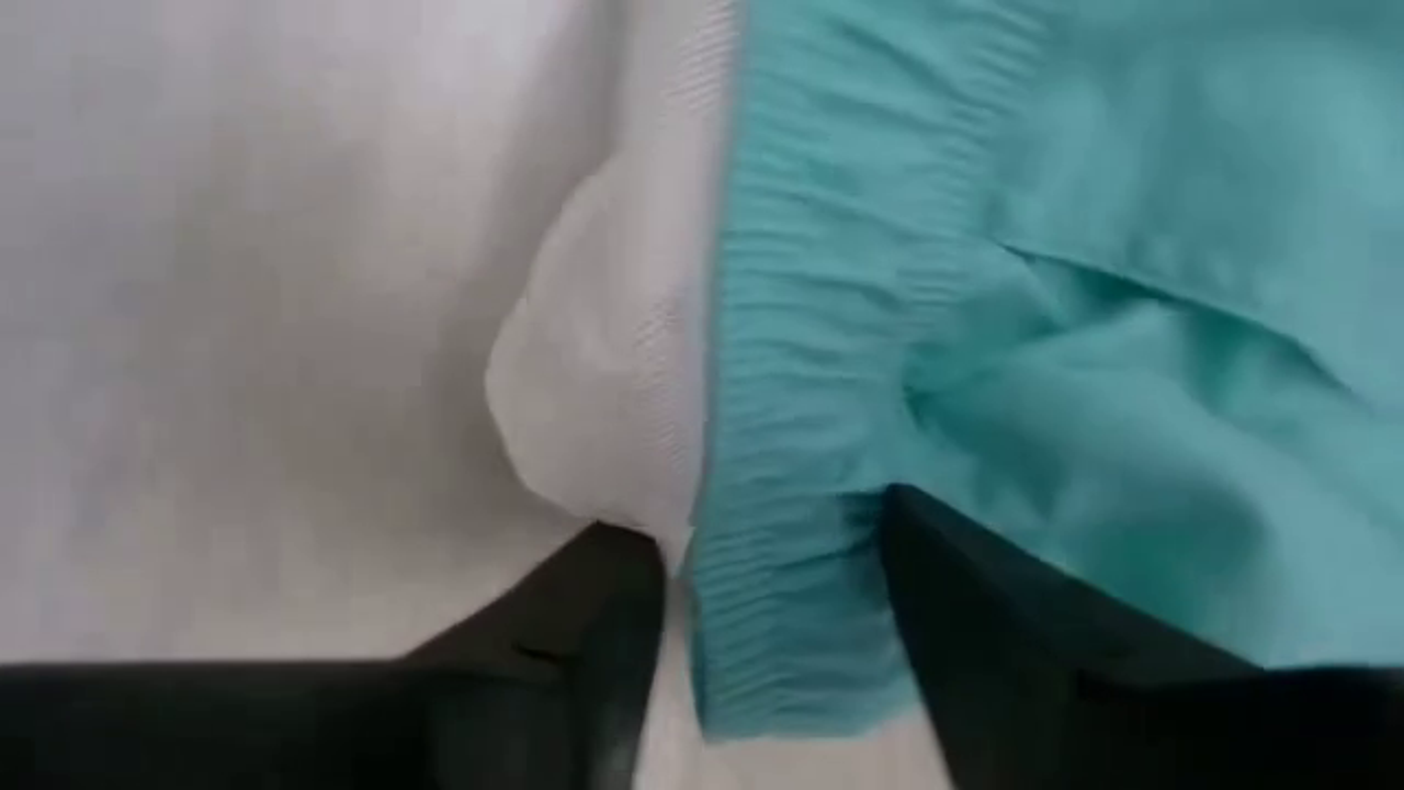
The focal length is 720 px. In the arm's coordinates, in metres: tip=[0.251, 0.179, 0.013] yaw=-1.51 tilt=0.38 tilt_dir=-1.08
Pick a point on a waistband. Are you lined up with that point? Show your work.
Waistband: pixel (782, 505)
Where the gripper would land: (773, 520)
Offset right in the picture ≈ -0.003 m
Offset up in the picture ≈ 0.005 m
Picture right, in the arm's axes = (cos(yaw), sin(yaw)) = (cos(-1.51), sin(-1.51)) = (0.061, -0.998)
Picture up, in the arm's axes = (-sin(yaw), cos(yaw)) = (0.998, 0.061)
Move = offset right × picture right + offset up × picture up = -0.003 × (0.061, -0.998) + 0.005 × (0.998, 0.061) = (0.005, 0.003) m
Goal = tip + move = (0.251, 0.179) + (0.005, 0.003) = (0.256, 0.182) m
Length of the move = √(0.005² + 0.003²) = 0.006 m
Lined up (within 0.02 m)? 0.006 < 0.02, so yes
